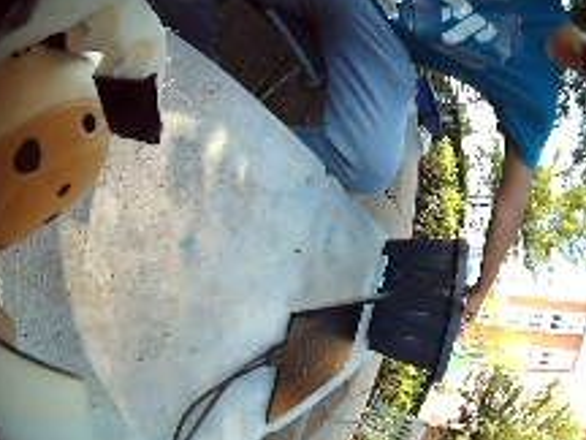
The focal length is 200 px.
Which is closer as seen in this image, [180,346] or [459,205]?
[180,346]

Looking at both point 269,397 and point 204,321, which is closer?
point 204,321

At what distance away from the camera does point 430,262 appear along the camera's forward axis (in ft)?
1.879

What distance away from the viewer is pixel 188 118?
7.21 inches

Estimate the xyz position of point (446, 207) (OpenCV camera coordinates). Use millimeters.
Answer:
(3218, -275, 3620)

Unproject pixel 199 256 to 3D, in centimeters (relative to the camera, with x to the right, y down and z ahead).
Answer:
(-9.8, 3.8, 20.3)

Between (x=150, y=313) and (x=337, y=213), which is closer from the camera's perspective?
(x=150, y=313)

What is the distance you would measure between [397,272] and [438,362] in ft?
1.095

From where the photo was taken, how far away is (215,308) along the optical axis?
0.713 feet

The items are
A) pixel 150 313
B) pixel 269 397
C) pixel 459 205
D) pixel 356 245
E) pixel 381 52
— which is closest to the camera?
pixel 150 313

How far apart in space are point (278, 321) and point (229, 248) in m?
0.151

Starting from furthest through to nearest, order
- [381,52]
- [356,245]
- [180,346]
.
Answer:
[356,245], [381,52], [180,346]

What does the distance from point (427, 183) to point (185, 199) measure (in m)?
4.881

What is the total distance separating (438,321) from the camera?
50.1 centimetres

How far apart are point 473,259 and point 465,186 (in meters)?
1.749

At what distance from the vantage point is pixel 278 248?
294mm

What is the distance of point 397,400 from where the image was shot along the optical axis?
2.847m

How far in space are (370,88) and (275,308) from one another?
45.3 cm

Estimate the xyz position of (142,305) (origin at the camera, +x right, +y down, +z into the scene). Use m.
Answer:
(-0.140, 0.077, 0.155)

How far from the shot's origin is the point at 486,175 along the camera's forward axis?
3302 mm

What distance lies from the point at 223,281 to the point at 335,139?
0.351 meters

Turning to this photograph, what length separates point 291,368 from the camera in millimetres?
314

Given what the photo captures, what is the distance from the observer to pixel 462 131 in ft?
11.646
